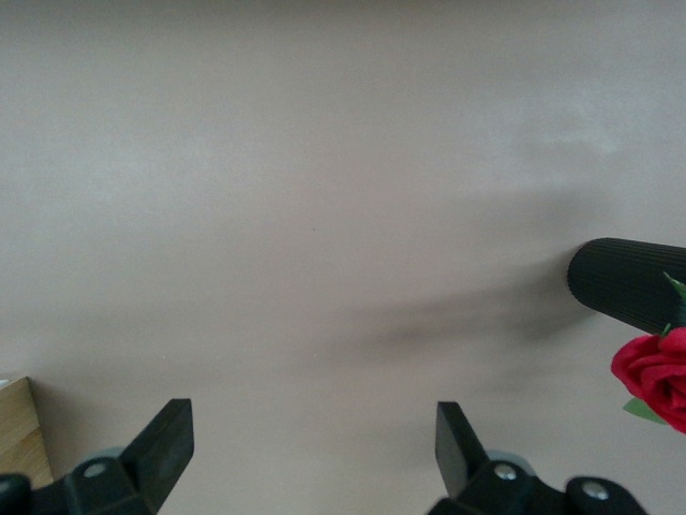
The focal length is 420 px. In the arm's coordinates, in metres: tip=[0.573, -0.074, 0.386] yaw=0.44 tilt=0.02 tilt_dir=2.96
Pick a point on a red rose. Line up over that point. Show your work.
Red rose: at (649, 364)
Spot straight below the gripper: (339, 272)
Gap right in the image: about 0.175 m
Gap up in the image: about -0.006 m
Image right, in the arm's axes = (cos(yaw), sin(yaw)) = (cos(0.44), sin(0.44)) = (0.905, 0.426)
Image up, in the arm's axes = (-sin(yaw), cos(yaw)) = (-0.426, 0.905)
Move = gap right * image right + gap up * image up = 0.175 * (0.905, 0.426) + (-0.006) * (-0.426, 0.905) = (0.161, 0.069) m
Target = tip + move = (0.573, -0.074) + (0.161, 0.069) = (0.734, -0.005) m
Length of the move = sqrt(0.161^2 + 0.069^2) = 0.175 m
Lined up already (within 0.02 m)? 0.175 >= 0.02, so no
